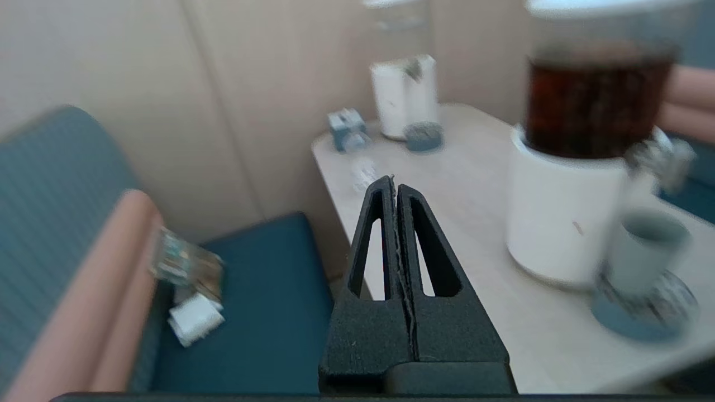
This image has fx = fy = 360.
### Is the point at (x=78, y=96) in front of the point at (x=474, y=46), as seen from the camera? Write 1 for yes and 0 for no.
1

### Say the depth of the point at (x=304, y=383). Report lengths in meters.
0.873 metres

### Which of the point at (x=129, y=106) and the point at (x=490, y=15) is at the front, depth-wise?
the point at (x=129, y=106)

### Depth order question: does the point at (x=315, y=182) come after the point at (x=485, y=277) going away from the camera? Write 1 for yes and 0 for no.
1

